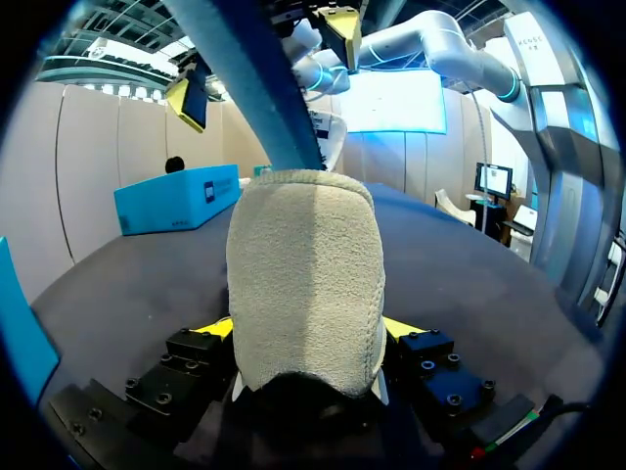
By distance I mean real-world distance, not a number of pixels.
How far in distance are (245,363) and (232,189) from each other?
691 millimetres

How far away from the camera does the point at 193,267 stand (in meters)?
0.259

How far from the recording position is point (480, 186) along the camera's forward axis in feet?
6.040

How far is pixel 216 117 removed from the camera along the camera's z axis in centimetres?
222.1

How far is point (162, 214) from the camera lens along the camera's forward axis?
0.412 metres

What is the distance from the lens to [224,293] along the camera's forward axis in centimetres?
20.7

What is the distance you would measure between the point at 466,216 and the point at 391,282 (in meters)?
2.111

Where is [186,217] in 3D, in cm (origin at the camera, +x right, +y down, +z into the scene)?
(-29.2, -5.1, 41.8)

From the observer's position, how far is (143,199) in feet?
1.288

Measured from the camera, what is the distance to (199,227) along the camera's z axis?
444 millimetres

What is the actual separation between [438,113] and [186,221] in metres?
1.921

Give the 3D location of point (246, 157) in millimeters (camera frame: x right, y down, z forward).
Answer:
(-826, -1057, 2415)

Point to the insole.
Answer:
(256, 84)

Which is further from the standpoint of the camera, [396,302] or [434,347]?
[396,302]

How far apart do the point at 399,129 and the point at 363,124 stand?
1.192ft

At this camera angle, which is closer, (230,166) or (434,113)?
(230,166)

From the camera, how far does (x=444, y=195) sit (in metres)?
1.814

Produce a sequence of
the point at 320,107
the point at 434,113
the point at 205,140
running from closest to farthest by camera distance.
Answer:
the point at 434,113 → the point at 320,107 → the point at 205,140
